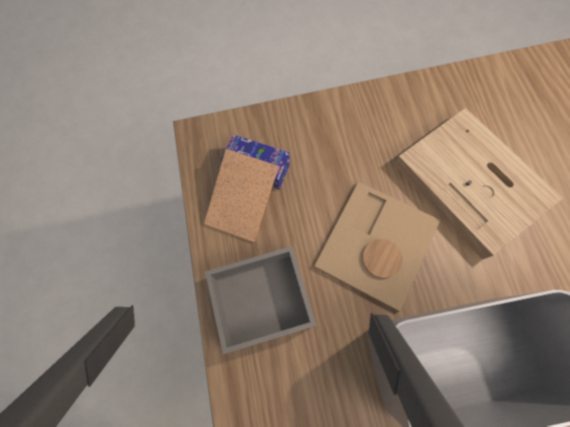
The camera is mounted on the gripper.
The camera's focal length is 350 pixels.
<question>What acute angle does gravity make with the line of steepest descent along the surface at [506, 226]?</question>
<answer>90°</answer>
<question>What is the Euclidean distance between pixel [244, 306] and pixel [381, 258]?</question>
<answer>0.194 m</answer>
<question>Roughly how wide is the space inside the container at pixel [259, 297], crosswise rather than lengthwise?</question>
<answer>0.091 m</answer>
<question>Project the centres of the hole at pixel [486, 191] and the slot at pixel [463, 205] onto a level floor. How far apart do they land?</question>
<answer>0.039 m</answer>
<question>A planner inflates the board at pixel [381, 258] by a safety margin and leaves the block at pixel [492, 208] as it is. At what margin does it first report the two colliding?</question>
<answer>0.010 m</answer>
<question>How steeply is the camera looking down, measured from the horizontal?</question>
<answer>72°</answer>
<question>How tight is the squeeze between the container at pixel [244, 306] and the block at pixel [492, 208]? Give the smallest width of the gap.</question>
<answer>0.201 m</answer>
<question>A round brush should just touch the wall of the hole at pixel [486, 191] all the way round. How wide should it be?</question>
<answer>0.020 m</answer>
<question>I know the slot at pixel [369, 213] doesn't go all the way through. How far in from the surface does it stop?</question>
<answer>0.006 m</answer>
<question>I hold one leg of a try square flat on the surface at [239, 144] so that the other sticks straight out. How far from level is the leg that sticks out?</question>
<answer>90°</answer>
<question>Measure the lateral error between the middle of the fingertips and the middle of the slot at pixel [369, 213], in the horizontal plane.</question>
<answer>0.191 m</answer>
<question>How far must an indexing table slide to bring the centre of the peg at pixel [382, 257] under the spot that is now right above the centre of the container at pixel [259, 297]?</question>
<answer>0.171 m</answer>
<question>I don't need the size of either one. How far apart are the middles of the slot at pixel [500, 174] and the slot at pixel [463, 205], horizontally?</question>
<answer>0.071 m</answer>
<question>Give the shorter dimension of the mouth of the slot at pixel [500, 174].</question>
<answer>0.011 m</answer>
